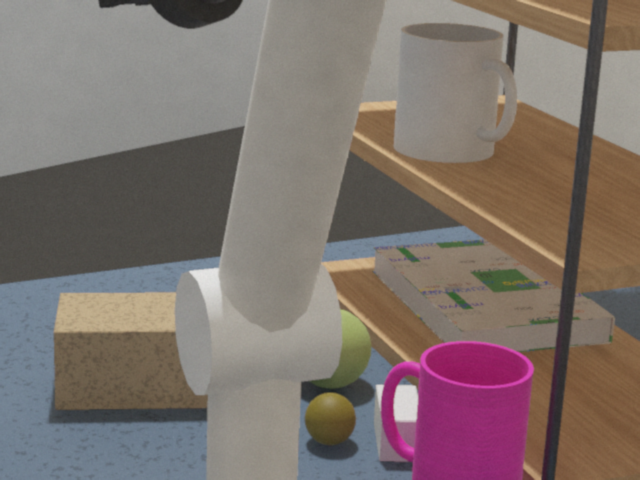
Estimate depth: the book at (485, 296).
49.2 inches
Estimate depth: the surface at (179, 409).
43.3 inches
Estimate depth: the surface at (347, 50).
24.4 inches
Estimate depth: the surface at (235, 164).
196.2 inches
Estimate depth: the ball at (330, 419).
40.6 inches
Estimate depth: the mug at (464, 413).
35.6 inches
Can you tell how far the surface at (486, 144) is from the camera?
46.0 inches
